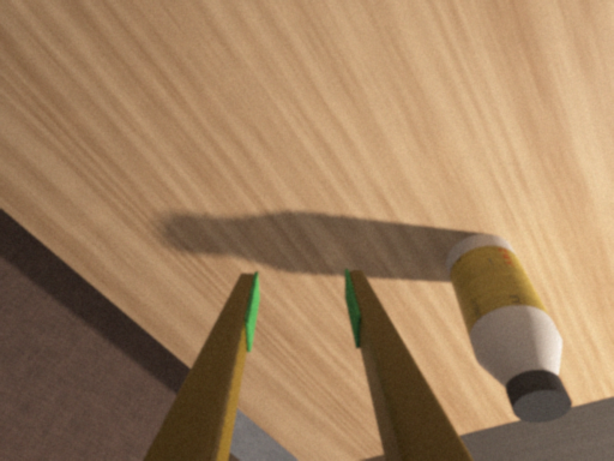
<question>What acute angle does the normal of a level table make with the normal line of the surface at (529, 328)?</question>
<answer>64 degrees</answer>
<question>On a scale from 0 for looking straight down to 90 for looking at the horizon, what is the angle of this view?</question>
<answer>35 degrees</answer>
